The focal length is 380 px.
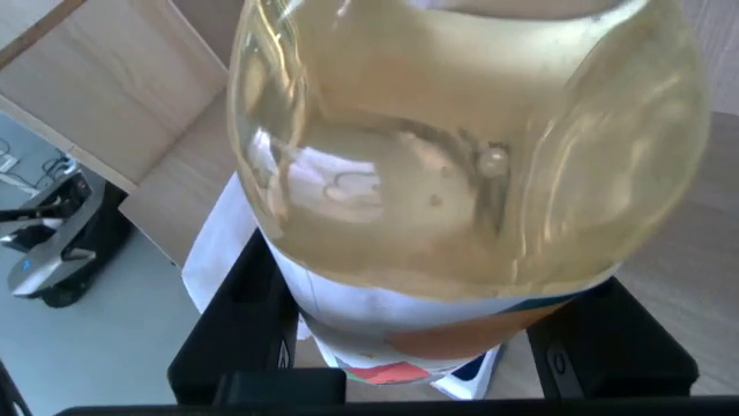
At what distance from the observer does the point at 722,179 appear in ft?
1.206

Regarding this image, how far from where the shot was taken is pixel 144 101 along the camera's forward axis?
2.178 feet

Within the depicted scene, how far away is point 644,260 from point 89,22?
79.2cm

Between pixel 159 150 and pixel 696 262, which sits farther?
pixel 159 150

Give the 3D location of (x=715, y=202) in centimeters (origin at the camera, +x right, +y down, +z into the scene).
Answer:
(33.7, -0.4, 36.0)

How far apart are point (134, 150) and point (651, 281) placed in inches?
31.01

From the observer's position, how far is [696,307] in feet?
1.054

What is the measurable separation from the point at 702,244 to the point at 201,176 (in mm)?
670

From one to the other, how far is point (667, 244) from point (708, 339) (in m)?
0.087

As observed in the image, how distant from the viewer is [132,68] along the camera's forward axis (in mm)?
631

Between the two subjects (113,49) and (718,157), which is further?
(113,49)

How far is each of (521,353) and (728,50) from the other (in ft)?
1.065

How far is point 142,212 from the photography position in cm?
64.6

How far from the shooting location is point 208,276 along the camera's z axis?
0.407m

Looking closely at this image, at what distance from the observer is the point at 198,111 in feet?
2.407

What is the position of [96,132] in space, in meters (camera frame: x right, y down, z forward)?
(-0.458, -0.127, 0.634)

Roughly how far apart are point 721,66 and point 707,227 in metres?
0.148

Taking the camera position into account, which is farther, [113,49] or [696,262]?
[113,49]

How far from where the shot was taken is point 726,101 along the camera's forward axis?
1.183ft

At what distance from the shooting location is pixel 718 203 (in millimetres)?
358

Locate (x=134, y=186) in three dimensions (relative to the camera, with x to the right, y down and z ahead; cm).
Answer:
(-43.8, -3.8, 70.8)
